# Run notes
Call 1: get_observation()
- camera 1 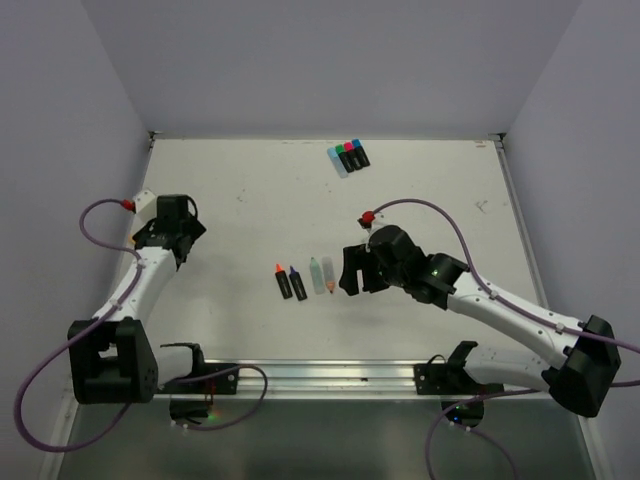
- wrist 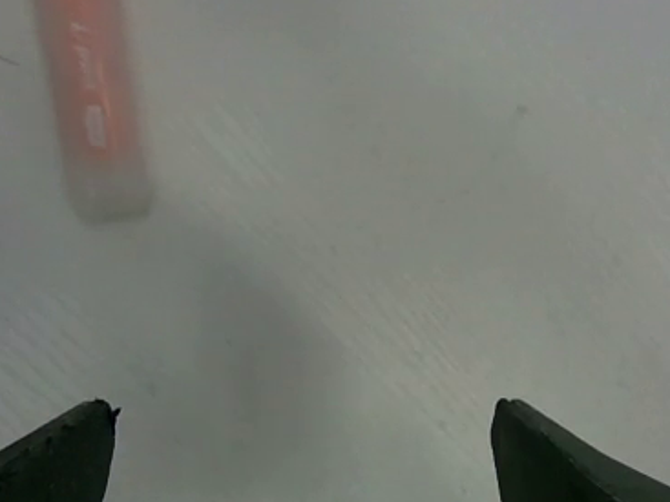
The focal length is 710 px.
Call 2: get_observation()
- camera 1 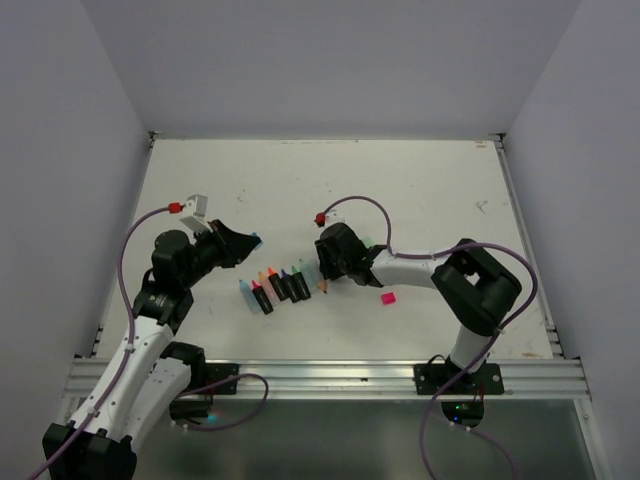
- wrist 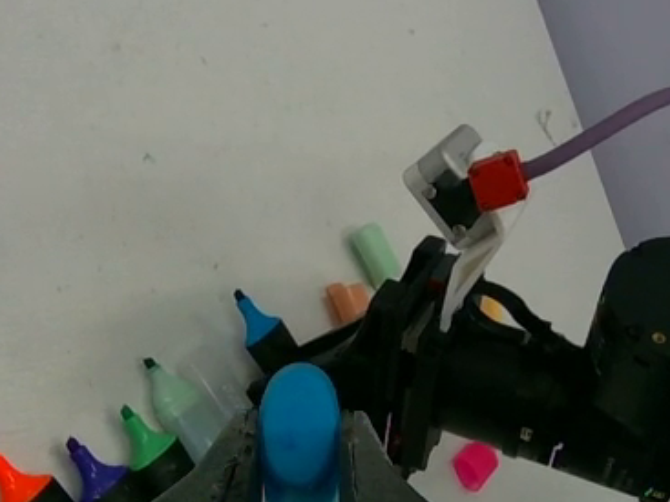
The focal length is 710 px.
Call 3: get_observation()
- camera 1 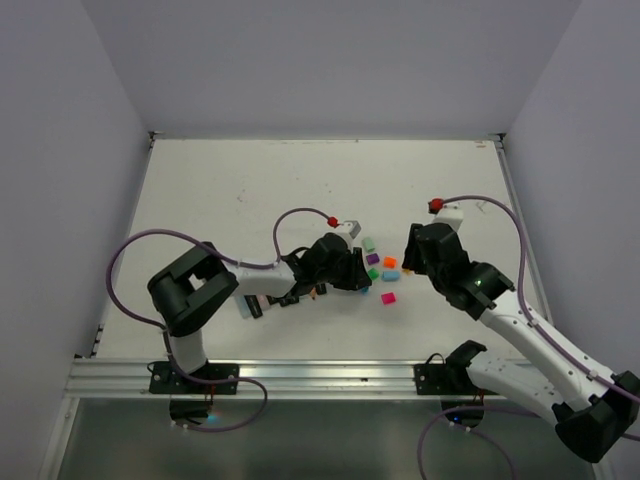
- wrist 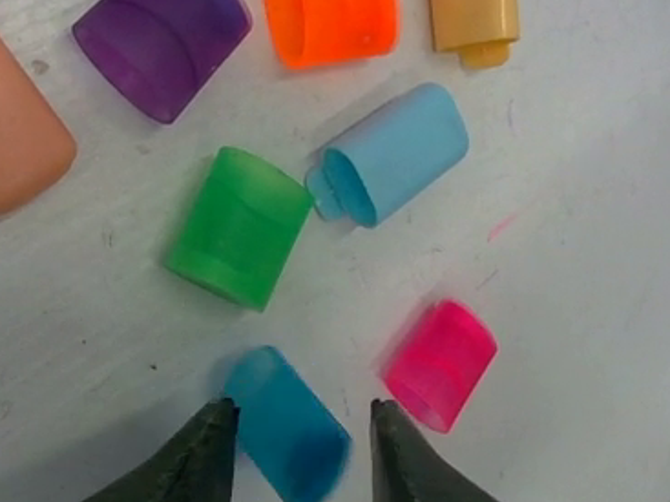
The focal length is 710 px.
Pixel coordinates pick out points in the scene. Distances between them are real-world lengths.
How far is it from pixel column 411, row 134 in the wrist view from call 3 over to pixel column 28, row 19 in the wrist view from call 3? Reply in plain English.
It comes to 0.092 m.
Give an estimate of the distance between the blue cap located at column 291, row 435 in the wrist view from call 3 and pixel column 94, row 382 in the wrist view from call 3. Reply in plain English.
approx 0.045 m
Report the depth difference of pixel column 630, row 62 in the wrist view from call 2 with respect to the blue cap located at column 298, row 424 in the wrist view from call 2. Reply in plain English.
0.707 m behind.
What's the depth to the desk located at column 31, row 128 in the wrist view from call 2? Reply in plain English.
I'd estimate 0.355 m.
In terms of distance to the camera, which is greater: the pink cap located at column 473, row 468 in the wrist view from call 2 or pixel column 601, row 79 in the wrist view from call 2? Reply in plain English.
That's pixel column 601, row 79 in the wrist view from call 2.
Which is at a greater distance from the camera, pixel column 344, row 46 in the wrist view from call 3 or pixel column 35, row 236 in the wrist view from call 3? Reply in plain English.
The more distant is pixel column 344, row 46 in the wrist view from call 3.
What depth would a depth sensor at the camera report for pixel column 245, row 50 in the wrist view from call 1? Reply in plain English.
Its depth is about 0.243 m.
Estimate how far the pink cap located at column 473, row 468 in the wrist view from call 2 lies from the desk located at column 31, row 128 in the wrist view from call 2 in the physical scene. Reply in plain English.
Somewhere around 0.340 m.
